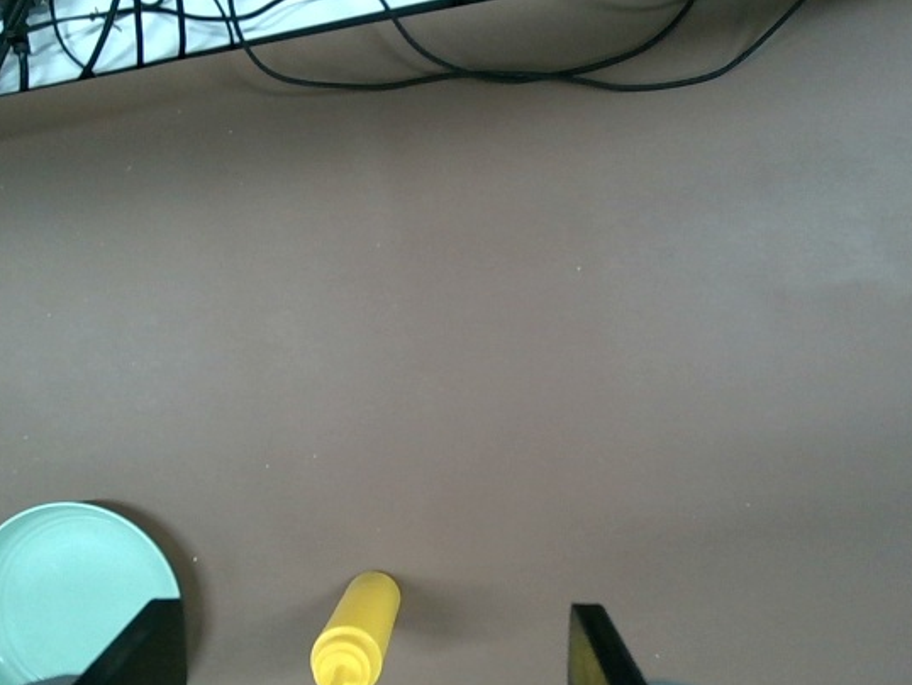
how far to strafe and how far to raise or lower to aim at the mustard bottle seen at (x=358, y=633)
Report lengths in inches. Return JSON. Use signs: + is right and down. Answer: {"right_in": -1.3, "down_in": 5.5}
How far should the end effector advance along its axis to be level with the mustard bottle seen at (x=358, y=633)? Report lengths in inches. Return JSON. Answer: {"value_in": 10.2}
